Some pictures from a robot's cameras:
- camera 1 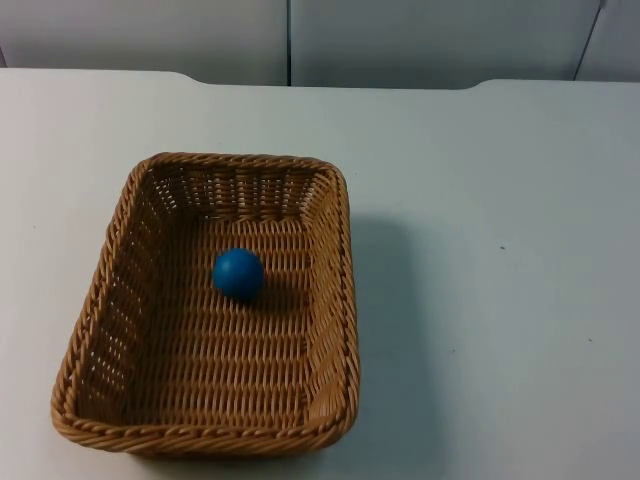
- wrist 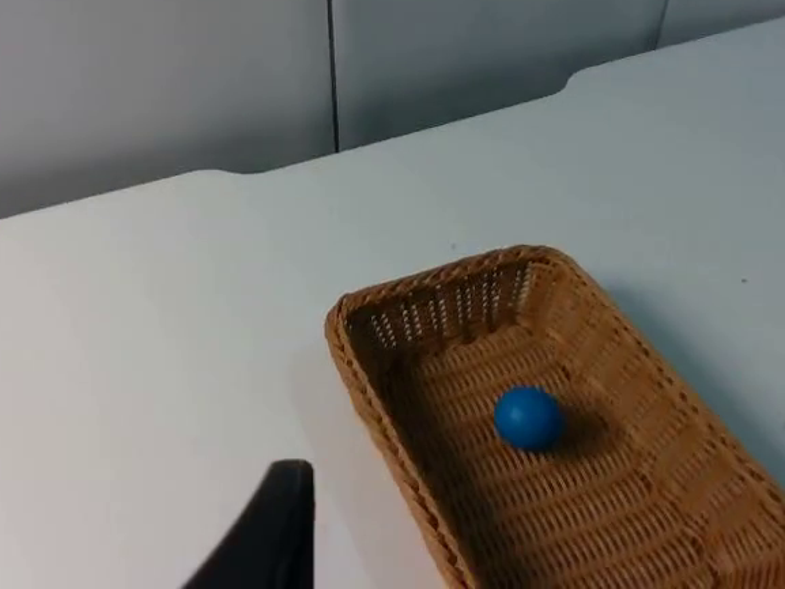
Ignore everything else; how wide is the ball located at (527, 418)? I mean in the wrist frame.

4.6 centimetres

